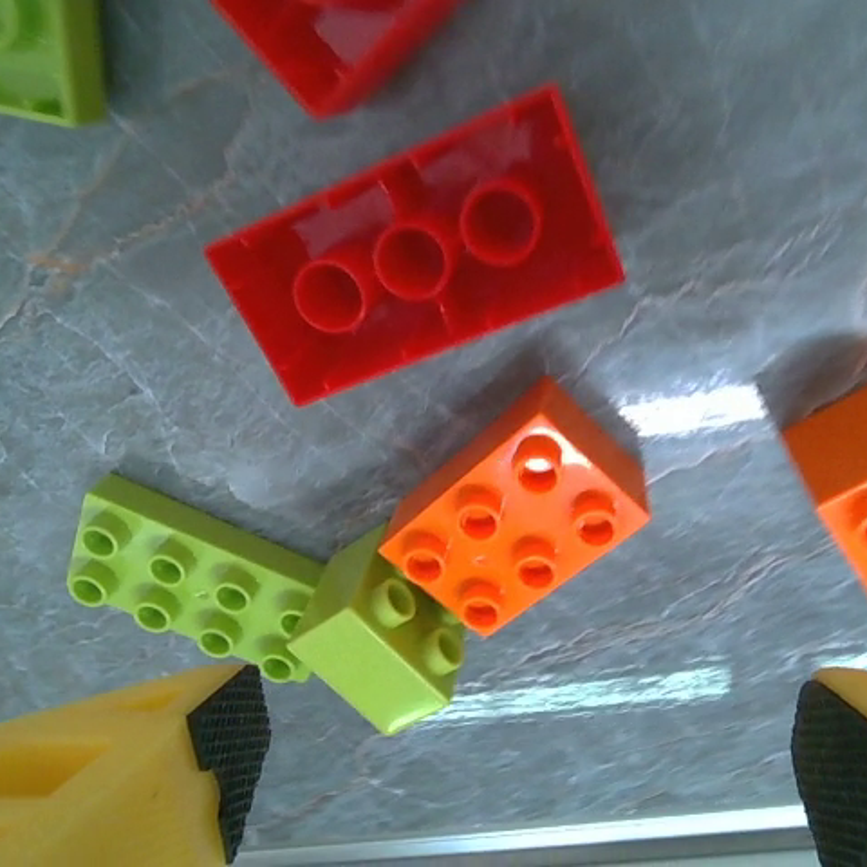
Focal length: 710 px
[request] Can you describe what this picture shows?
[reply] Red, orange and green toy building bricks lie scattered on a grey marbled surface, with yellow and black gripper fingers at the bottom corners.
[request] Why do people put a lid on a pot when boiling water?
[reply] A lid keeps the heat in so the water boils sooner.
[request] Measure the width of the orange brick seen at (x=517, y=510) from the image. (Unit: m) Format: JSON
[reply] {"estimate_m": 0.034}
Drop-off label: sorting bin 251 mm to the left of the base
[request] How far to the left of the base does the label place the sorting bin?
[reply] 251 mm
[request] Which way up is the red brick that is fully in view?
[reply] It is upside down, with its hollow underside showing.
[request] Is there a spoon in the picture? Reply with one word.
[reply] No
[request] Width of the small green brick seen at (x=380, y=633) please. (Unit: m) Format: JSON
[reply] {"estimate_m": 0.027}
